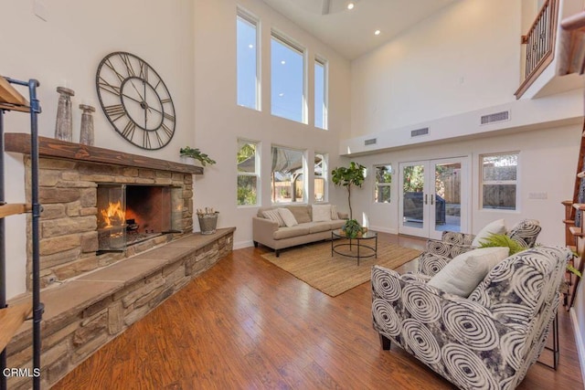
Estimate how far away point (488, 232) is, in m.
2.307
